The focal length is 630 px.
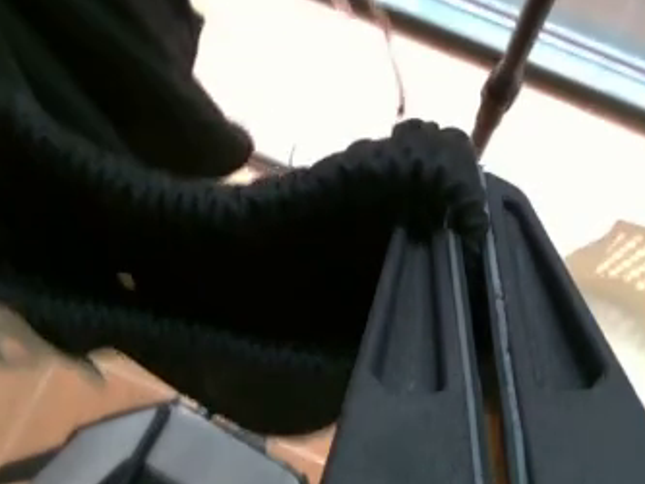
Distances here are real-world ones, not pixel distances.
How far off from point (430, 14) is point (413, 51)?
0.095 metres

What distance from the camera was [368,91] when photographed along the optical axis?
1341mm

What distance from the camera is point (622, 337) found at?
114.0 centimetres

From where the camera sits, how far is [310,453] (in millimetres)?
1166

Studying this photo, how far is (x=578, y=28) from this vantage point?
1278mm

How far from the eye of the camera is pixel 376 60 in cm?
135.3

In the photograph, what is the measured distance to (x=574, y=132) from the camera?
4.218ft

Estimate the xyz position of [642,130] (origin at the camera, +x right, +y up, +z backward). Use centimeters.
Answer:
(70.1, 24.4, -127.6)

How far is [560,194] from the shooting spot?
1.266 meters

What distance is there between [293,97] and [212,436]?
0.709 meters

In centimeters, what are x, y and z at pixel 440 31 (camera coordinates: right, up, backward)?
(26.4, 46.7, -135.0)

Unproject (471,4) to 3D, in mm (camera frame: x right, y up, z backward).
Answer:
(335, 533, -1351)

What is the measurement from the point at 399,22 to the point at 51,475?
3.570ft

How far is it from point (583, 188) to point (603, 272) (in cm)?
20.9

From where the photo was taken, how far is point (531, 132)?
4.238 feet

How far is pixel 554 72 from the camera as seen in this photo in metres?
1.293
